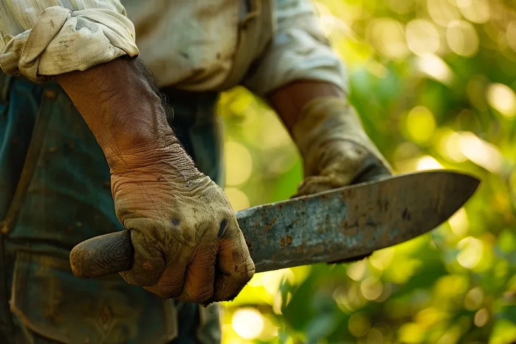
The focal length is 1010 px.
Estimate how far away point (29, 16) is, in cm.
102.1
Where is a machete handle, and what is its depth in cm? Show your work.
Location: (102, 255)
Edges: (71, 265), (132, 246)
Apparent size = √((132 − 71)² + (265 − 246)²) = 64 px
Real size ≈ 6.3 cm
Depth = focal length × real size ÷ apparent size = 1010 × 6.3 ÷ 64 = 99.4 cm
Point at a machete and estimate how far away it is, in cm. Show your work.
Location: (318, 222)
Edges: (73, 267), (473, 193)
Apparent size = √((473 − 73)² + (267 − 193)²) = 407 px
Real size ≈ 50.2 cm
Depth = focal length × real size ÷ apparent size = 1010 × 50.2 ÷ 407 = 124.6 cm
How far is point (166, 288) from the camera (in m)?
1.041
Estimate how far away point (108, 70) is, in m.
1.013
